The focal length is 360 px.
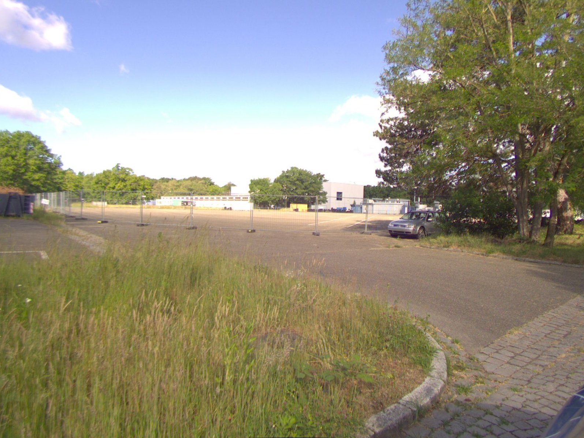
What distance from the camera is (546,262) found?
1104 cm

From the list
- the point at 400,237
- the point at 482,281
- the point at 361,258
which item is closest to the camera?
the point at 482,281

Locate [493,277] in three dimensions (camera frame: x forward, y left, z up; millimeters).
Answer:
(8171, -4553, -1275)

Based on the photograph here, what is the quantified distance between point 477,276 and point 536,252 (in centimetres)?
537

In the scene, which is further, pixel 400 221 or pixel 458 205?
pixel 400 221

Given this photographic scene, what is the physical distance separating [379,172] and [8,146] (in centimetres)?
6814

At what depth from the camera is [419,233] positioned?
1795 centimetres

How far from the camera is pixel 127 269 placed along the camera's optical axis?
4.11m

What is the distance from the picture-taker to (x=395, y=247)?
14.2 m

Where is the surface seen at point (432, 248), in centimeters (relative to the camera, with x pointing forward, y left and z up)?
(1435, -558, -112)

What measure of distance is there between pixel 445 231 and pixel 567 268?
6706 millimetres

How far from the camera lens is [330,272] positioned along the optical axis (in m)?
8.23

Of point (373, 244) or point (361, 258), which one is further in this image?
point (373, 244)

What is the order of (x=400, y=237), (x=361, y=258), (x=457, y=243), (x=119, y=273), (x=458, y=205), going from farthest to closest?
(x=400, y=237) > (x=458, y=205) > (x=457, y=243) > (x=361, y=258) > (x=119, y=273)

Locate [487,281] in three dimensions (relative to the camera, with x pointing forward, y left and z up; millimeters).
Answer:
(7684, -4155, -1279)

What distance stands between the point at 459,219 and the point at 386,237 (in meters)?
3.52

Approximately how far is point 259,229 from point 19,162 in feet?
206

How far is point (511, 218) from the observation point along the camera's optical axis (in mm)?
16063

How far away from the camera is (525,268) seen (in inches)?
382

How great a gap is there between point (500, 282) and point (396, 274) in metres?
2.11

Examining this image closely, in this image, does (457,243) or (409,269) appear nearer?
(409,269)

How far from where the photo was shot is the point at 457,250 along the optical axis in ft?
44.9

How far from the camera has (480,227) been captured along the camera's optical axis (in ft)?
56.6
